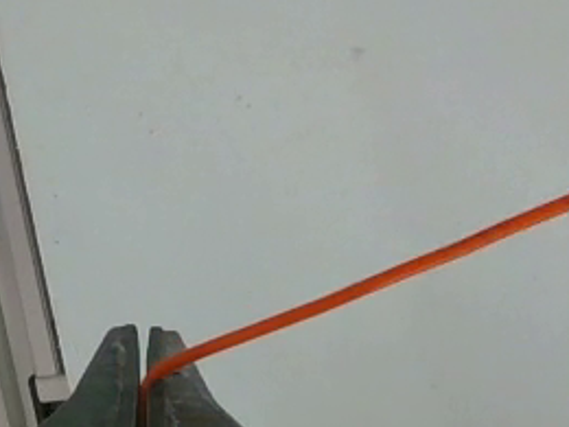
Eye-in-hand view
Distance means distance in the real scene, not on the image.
line length the point at column 357, row 75 to the point at column 268, row 93 - 2.9 centimeters
the point at column 184, row 169 depth from viewpoint - 28.9 centimeters
camera depth of the point at column 508, row 141 - 28.3 centimeters
